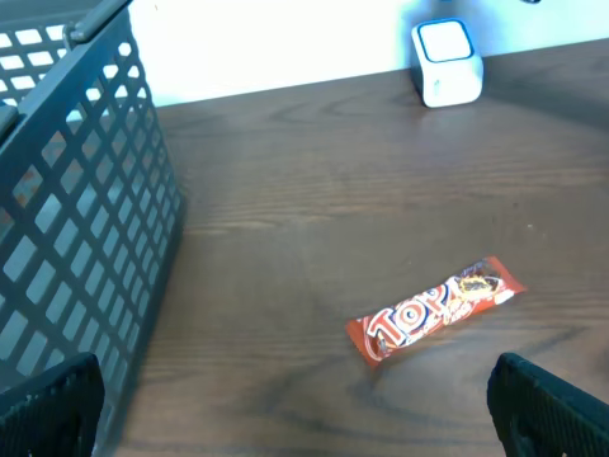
How much distance separates the camera from the basket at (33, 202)? A rough figure will do.
Answer:
0.24 meters
Measure the sideways offset of the basket from the jaws. A rough figure will do.
Answer:
left 0.15 meters
